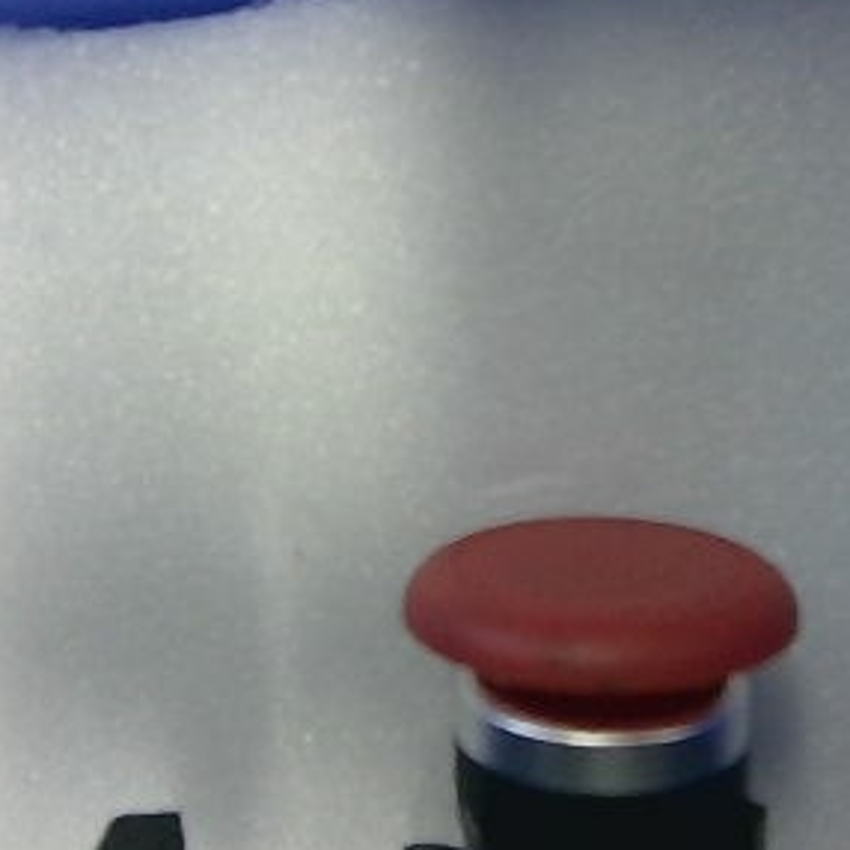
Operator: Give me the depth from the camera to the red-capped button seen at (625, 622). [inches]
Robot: Somewhere near 4.9 inches.
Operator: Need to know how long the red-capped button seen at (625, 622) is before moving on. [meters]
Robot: 0.038 meters or so.
